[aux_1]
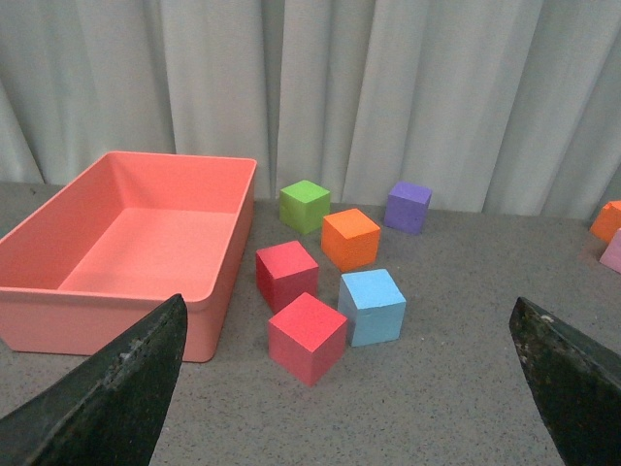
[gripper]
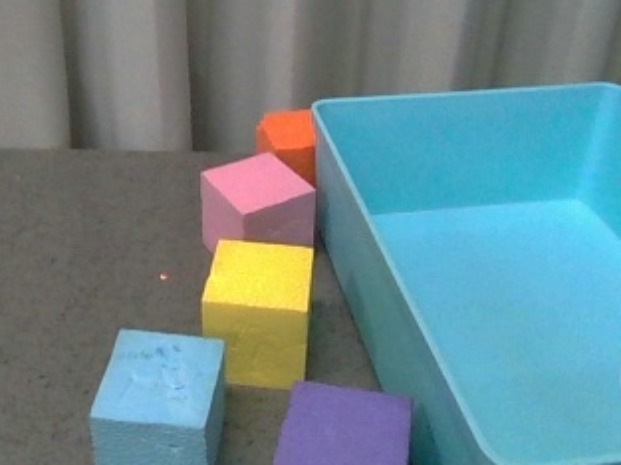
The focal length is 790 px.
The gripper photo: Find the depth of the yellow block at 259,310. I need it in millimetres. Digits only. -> 432
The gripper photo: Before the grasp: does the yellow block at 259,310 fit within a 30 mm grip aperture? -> Nope
